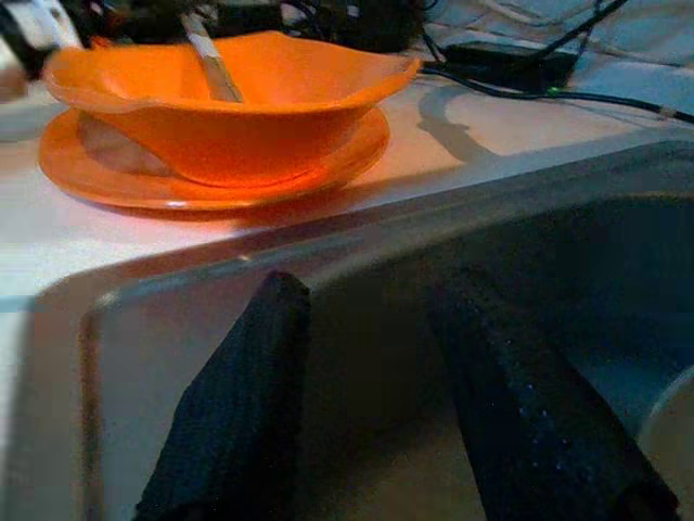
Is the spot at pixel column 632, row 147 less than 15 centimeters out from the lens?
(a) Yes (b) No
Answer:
(b)
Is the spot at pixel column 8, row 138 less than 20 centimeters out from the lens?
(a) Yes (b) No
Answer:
(b)
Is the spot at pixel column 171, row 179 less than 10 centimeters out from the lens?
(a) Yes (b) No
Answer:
(b)
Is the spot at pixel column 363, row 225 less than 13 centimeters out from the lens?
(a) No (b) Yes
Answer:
(a)
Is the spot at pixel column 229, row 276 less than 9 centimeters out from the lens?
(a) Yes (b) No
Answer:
(b)
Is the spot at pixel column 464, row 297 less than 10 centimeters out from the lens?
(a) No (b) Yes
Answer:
(b)
